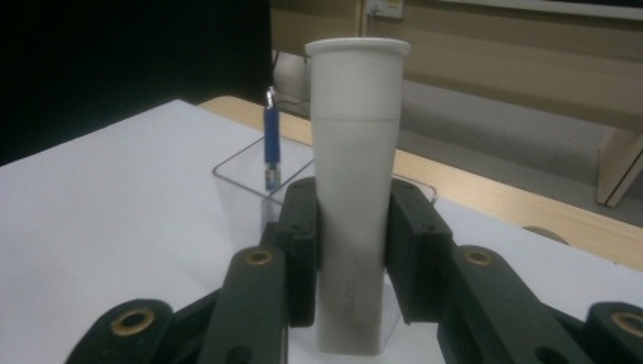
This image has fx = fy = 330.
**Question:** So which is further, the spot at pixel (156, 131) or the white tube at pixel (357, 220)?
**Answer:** the spot at pixel (156, 131)

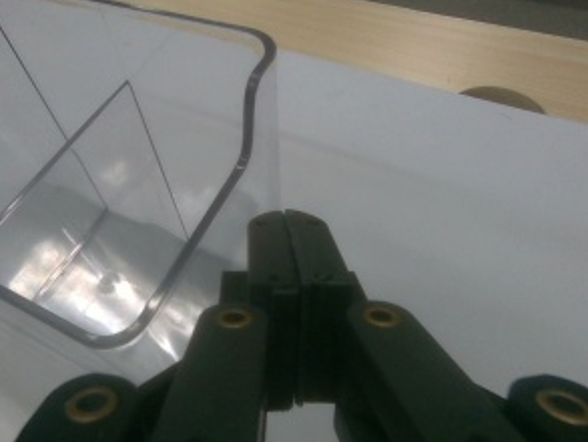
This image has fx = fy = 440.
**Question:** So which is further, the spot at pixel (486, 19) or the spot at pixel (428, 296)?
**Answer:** the spot at pixel (486, 19)

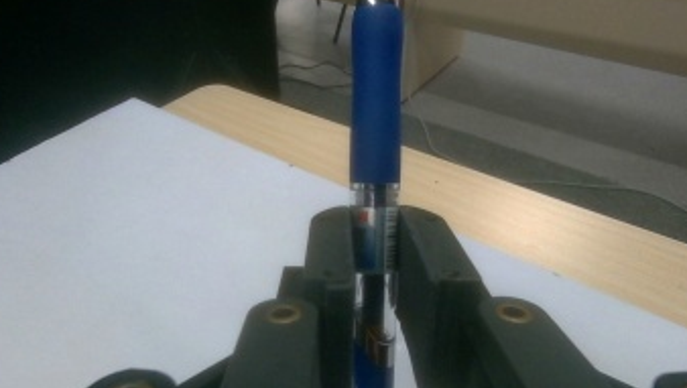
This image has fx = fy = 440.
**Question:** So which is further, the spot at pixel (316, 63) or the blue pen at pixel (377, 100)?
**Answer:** the spot at pixel (316, 63)

